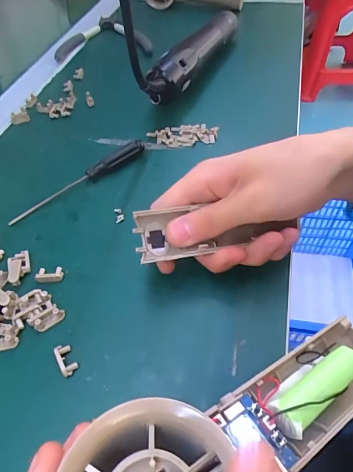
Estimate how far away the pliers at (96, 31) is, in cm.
46.7
